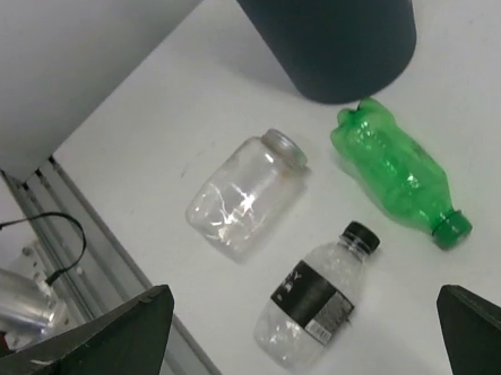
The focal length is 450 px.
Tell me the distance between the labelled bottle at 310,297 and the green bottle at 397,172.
13.5 centimeters.
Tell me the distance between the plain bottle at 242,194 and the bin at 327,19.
18.7 centimeters.
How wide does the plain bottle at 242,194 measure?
8.2 centimeters.
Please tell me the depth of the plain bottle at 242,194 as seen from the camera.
46.2 centimeters.
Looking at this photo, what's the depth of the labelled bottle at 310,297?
35.1 centimeters.
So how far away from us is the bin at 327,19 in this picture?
40.0 centimeters.
